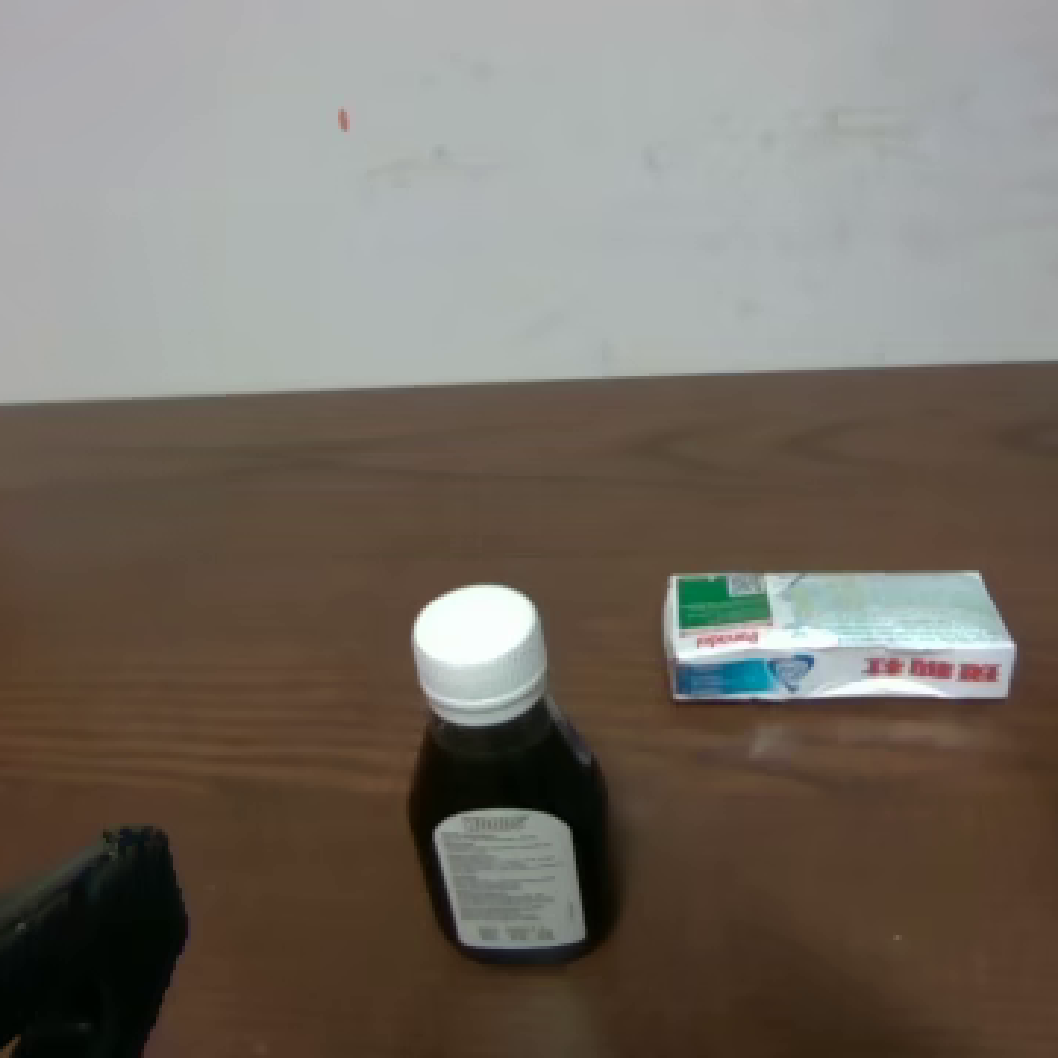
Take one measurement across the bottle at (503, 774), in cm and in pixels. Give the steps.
True span ≈ 4.6 cm
Edges: (416, 781), (597, 768)
Span in the image = √((597 - 416)² + (781 - 768)²) = 181 px
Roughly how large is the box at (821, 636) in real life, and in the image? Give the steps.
True span ≈ 11.9 cm
Edges: (665, 636), (1009, 636)
Span in the image = 1009 - 665 = 344 px
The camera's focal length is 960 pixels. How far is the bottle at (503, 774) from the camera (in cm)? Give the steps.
Depth = focal length · true span / span in the image = 960 · 4.6 / 181 = 24.4 cm
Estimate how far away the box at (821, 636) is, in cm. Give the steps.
Depth = focal length · true span / span in the image = 960 · 11.9 / 344 = 33.2 cm
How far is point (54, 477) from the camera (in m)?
0.55
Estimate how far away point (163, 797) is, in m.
0.33
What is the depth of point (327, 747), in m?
0.35
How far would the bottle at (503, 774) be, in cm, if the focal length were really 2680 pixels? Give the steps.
Depth = focal length · true span / span in the image = 2680 · 4.6 / 181 = 68.1 cm
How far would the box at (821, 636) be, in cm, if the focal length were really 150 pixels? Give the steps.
Depth = focal length · true span / span in the image = 150 · 11.9 / 344 = 5.2 cm
